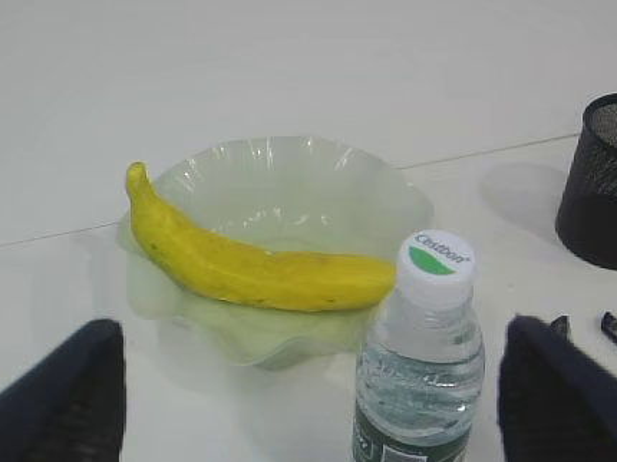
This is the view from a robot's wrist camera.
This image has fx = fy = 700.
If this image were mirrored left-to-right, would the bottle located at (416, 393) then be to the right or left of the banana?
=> left
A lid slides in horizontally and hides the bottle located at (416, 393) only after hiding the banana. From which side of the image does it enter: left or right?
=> left
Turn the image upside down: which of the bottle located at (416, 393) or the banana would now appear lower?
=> the banana
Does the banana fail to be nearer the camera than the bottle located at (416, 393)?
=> yes
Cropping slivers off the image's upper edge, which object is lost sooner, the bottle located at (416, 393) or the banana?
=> the banana
